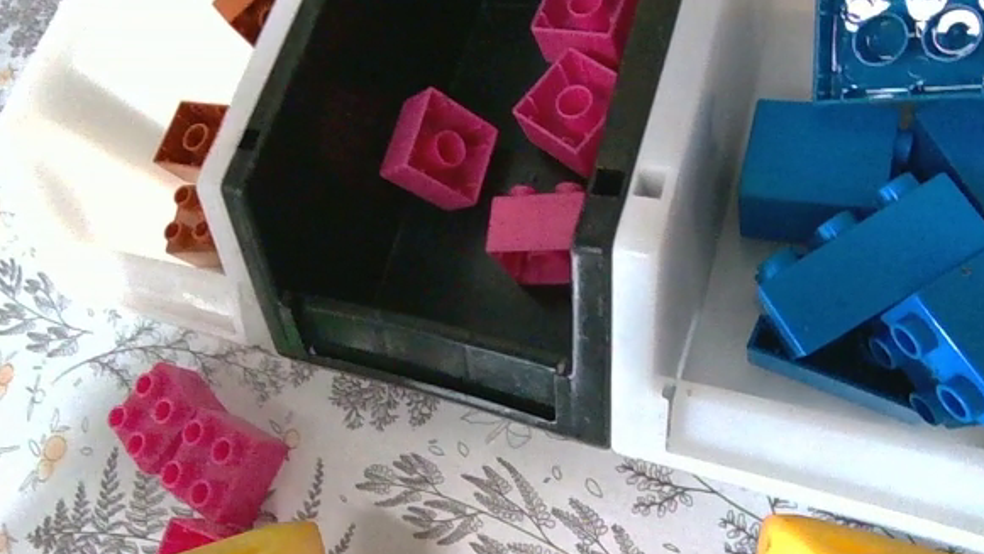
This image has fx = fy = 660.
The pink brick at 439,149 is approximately 36 millimeters in width.
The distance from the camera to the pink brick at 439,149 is 238 millimeters.
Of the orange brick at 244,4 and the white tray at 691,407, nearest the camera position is the white tray.
